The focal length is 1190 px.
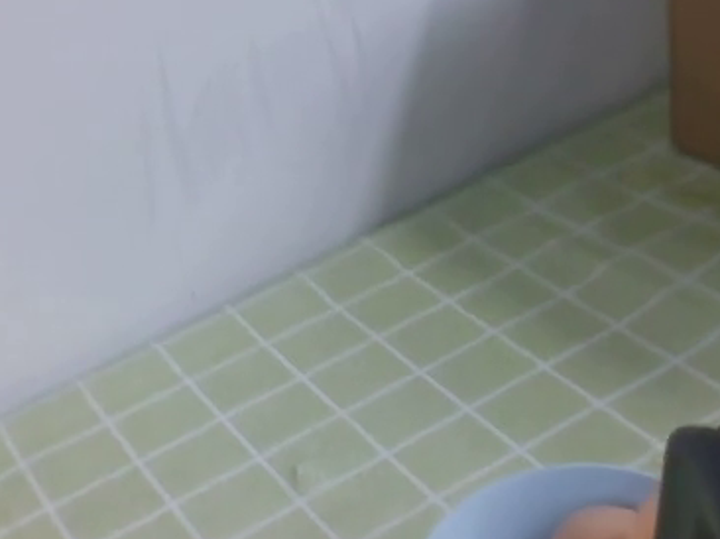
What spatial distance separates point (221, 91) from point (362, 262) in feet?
0.46

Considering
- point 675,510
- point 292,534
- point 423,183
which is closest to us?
point 675,510

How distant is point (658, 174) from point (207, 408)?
0.31 m

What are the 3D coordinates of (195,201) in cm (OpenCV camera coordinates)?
(-8.7, -3.6, 62.8)

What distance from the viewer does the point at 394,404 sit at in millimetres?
577

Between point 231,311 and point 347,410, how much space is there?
0.12 m

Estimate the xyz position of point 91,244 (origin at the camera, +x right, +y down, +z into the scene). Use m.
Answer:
(-0.136, -0.012, 0.602)

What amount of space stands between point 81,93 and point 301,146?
0.14 metres

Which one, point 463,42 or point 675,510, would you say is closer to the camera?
point 675,510

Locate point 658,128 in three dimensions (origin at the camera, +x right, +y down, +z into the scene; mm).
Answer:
(189, -90, 772)

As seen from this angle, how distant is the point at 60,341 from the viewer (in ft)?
2.02

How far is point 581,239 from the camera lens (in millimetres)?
676

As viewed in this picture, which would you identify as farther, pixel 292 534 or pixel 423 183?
pixel 423 183

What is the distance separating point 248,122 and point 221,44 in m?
0.05

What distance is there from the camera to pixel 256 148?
637 millimetres

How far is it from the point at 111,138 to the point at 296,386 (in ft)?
0.51

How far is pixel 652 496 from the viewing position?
0.44 m

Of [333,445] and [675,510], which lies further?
[333,445]

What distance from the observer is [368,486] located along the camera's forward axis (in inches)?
20.90

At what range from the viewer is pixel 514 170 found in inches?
29.92

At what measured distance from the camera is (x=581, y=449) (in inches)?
20.86

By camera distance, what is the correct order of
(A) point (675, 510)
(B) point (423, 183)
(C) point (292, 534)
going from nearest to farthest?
(A) point (675, 510)
(C) point (292, 534)
(B) point (423, 183)

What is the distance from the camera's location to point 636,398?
1.816 feet
